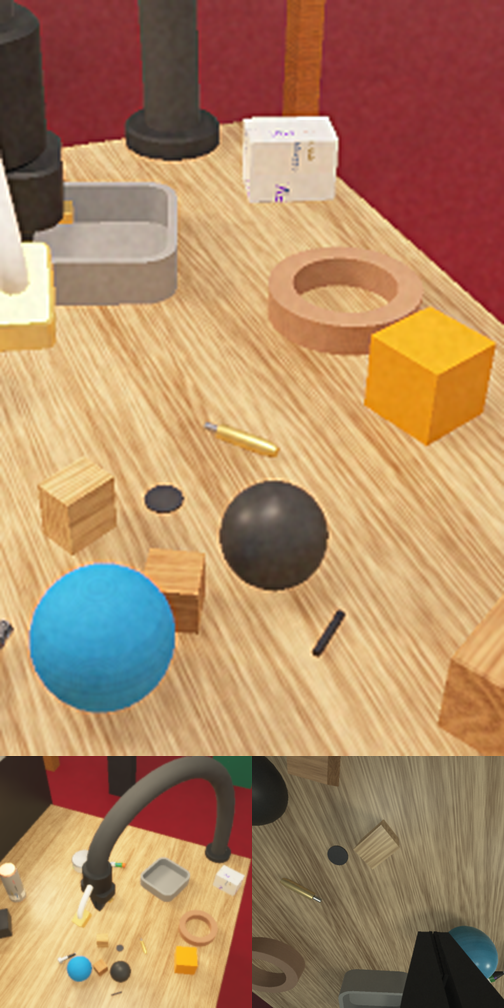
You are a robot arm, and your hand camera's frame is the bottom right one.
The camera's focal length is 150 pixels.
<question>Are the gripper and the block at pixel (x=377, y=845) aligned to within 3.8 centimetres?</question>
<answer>no</answer>
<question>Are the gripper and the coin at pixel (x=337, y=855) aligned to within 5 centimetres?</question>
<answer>no</answer>
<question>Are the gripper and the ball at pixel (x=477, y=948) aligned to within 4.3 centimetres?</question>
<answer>no</answer>
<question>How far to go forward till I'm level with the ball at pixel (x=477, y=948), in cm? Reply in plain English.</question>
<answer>Along the tool axis, the ball at pixel (x=477, y=948) sits beyond the tool tip by 5.0 centimetres.</answer>
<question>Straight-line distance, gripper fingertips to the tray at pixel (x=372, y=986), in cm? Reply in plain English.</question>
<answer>The straight-line distance between the gripper tips and the tray at pixel (x=372, y=986) is 21.7 centimetres.</answer>
